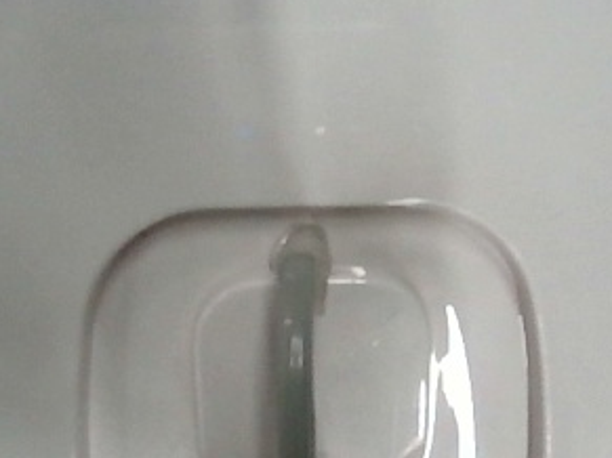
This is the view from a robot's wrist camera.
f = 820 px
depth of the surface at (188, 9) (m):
0.254
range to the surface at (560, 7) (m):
0.287
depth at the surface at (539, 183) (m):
0.308
